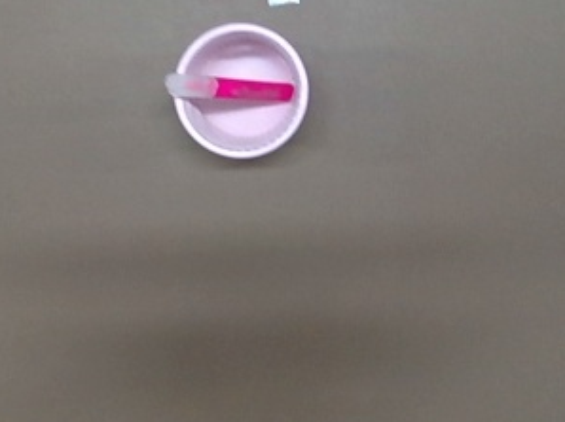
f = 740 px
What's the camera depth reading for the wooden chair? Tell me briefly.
There isn't a wooden chair in this view.
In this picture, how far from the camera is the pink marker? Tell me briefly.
I'd say 20.7 in.
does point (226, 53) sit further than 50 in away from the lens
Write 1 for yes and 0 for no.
0
